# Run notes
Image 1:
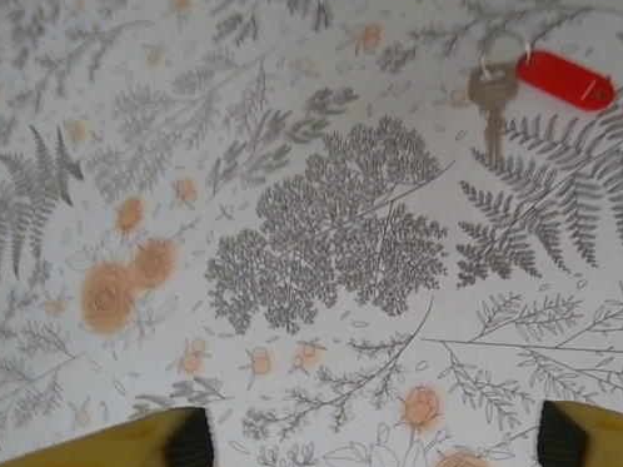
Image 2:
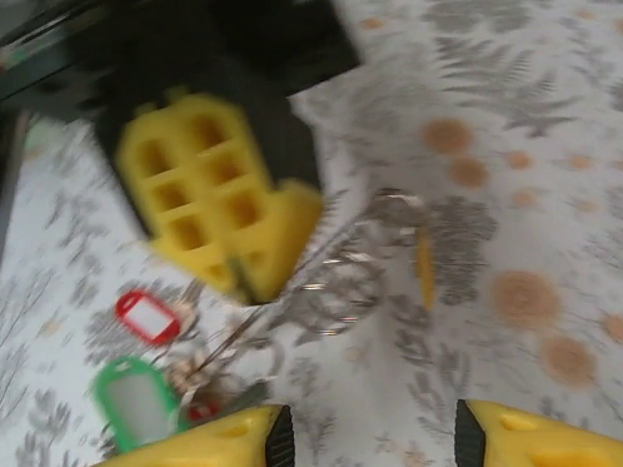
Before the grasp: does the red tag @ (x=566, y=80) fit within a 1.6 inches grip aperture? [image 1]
Yes.
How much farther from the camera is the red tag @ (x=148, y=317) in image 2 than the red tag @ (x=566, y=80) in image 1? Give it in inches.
1.8 inches.
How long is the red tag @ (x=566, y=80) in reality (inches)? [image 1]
Roughly 1.9 inches.
